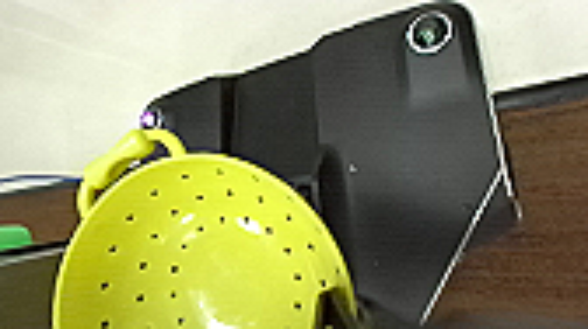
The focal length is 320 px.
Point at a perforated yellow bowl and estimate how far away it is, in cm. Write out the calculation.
Pixel: (204, 250)
Endpoints: (78, 229), (323, 229)
Size in the image = 323 - 78 = 245 px
True size ≈ 10.7 cm
Depth = focal length · true size / size in the image = 320 · 10.7 / 245 = 14.0 cm
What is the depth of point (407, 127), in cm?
42.1
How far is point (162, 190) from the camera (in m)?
0.148
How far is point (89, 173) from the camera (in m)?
0.220
